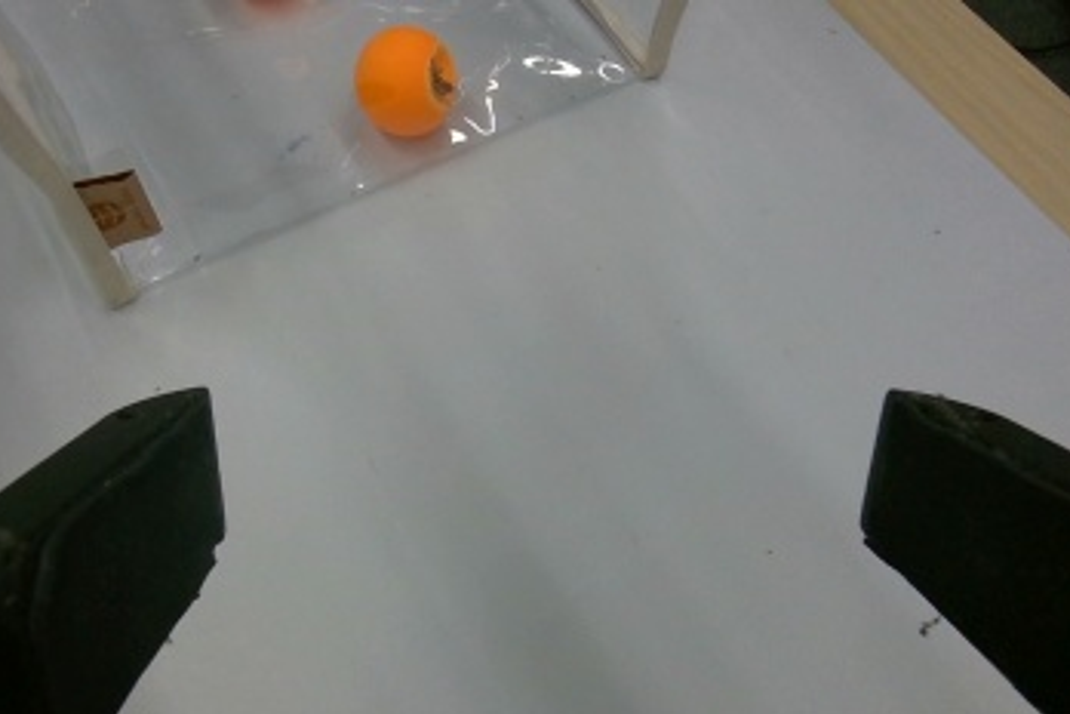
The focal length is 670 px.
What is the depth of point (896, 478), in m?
0.084
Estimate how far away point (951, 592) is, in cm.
7.8
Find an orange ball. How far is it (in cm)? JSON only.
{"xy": [407, 75], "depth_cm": 25.7}
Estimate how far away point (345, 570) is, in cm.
21.3
